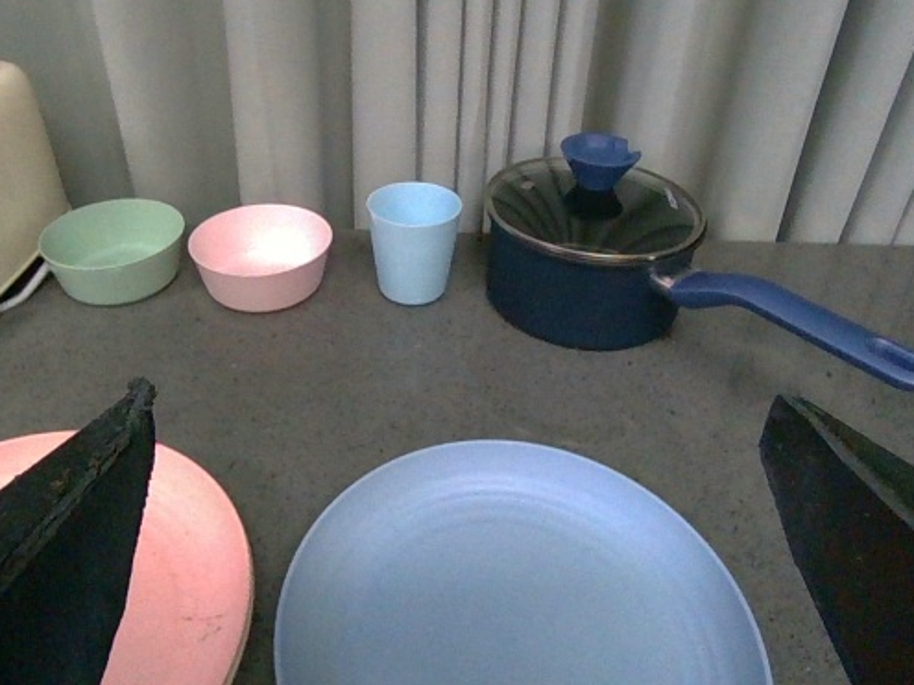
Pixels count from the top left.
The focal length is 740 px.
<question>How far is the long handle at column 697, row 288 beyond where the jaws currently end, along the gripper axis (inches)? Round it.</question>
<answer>13 inches</answer>
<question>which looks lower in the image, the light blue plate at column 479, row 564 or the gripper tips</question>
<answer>The light blue plate at column 479, row 564</answer>
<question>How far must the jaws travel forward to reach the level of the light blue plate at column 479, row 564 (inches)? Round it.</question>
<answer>7 inches</answer>
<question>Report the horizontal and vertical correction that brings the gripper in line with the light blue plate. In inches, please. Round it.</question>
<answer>Right: 1 inch, down: 11 inches</answer>
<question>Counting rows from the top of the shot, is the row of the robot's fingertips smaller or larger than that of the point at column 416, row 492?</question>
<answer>Smaller</answer>
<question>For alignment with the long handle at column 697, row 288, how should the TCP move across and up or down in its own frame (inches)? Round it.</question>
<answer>Right: 8 inches, down: 8 inches</answer>
